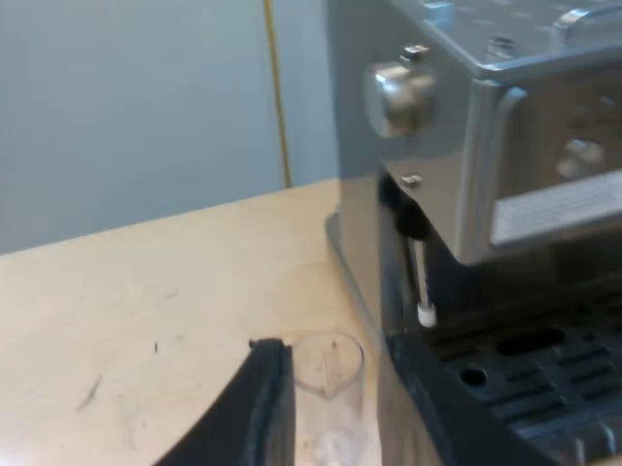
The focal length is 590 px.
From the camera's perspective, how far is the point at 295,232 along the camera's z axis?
0.668m

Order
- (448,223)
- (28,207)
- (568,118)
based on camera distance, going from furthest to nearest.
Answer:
(28,207) > (448,223) > (568,118)

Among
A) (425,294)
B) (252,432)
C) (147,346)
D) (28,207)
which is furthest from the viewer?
(28,207)

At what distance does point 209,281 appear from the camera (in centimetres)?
62.1

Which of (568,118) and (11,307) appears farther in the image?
(11,307)

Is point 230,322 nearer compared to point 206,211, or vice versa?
point 230,322

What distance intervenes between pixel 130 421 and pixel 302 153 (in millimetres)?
774

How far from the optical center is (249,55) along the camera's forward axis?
101.4cm

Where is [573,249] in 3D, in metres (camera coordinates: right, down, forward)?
(0.199, 0.002, 0.464)

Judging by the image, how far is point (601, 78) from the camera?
0.749 ft

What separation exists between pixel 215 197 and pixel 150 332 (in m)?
0.619

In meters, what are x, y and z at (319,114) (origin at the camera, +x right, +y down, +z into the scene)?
(0.001, -0.260, 1.143)

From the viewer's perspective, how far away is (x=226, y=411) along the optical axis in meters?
0.087

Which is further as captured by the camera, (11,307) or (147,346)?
(11,307)

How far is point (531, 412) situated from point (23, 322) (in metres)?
0.485

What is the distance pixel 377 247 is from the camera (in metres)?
0.422

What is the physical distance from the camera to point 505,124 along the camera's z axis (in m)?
0.230

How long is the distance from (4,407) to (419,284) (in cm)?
38.0

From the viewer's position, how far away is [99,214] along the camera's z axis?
3.555 ft

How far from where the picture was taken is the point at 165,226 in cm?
69.9

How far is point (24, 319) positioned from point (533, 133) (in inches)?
21.44

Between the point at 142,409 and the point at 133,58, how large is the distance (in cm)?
63.3

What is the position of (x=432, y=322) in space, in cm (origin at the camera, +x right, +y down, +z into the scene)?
(8.6, 5.6, 44.3)
